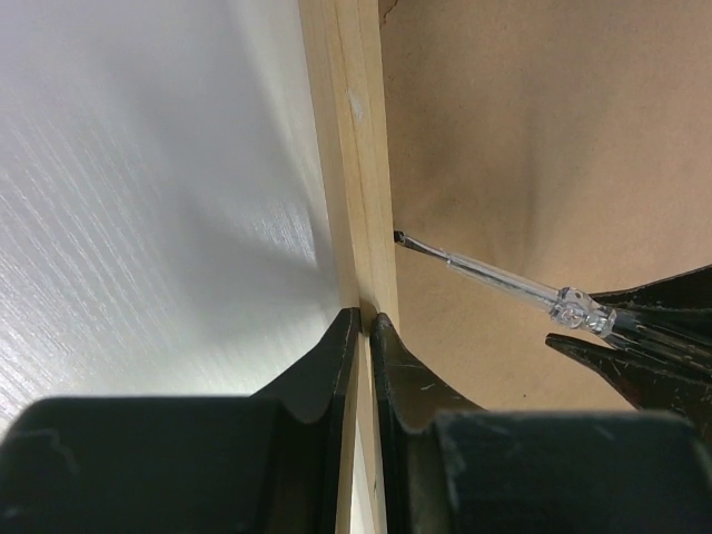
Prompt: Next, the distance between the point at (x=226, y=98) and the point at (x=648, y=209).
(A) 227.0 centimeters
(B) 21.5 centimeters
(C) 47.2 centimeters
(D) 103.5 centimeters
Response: B

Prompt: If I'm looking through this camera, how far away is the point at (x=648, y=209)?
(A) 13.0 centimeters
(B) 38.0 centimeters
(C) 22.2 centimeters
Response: C

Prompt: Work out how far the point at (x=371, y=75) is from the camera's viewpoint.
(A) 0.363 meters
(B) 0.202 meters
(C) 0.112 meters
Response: C

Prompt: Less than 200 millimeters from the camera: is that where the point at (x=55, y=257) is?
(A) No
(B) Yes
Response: B

